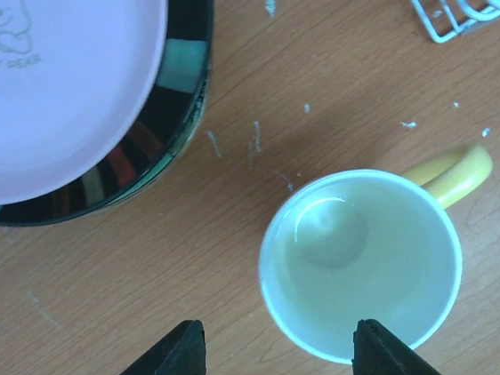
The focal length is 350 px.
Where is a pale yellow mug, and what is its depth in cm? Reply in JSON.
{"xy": [361, 244], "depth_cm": 23.3}
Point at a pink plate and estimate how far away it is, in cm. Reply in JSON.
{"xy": [75, 64], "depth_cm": 19.0}
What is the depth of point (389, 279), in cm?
18.6
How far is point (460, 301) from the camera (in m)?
0.24
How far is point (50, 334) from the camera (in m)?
0.26
